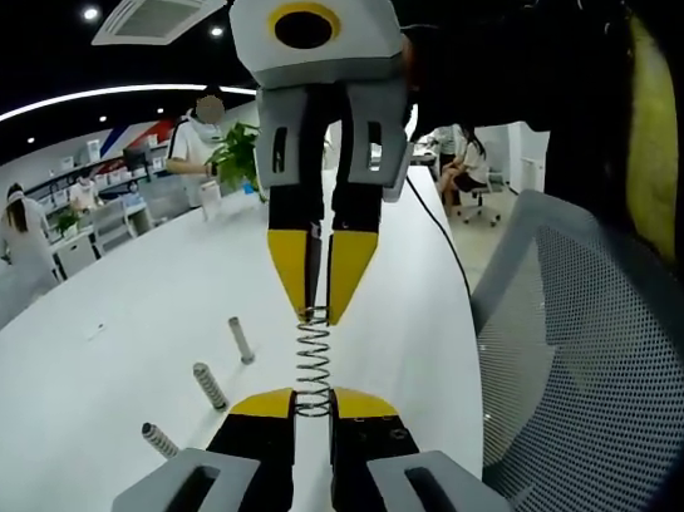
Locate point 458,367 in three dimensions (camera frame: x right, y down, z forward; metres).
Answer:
(0.120, 0.110, 0.234)

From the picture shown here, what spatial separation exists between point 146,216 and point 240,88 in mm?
3776

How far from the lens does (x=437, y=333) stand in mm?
285

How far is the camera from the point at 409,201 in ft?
2.761

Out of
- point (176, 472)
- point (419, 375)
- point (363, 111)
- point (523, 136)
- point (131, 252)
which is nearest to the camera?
point (176, 472)

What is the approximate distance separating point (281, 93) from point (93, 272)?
945 millimetres

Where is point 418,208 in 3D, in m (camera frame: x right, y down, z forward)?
(0.225, -0.138, 0.750)

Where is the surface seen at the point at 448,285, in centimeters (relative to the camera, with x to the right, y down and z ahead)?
(15.9, 4.2, 37.1)

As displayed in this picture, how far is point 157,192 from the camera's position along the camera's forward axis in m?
2.486

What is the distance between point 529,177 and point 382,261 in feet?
11.987

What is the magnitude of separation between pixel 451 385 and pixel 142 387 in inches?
13.37

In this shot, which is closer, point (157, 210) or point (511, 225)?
point (511, 225)

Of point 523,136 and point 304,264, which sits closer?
point 304,264

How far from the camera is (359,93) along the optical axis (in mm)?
120

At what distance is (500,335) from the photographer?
25.8 centimetres

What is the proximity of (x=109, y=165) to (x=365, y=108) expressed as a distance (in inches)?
222.80

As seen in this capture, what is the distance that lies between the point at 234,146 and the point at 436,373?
0.816 metres

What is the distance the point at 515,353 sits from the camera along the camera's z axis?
0.219 m

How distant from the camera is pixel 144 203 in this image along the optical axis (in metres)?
2.346

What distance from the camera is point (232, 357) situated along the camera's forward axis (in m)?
0.275

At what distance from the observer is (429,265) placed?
1.426ft

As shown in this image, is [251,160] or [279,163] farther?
[251,160]

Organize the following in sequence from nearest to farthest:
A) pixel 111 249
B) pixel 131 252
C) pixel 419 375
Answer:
pixel 419 375 → pixel 131 252 → pixel 111 249
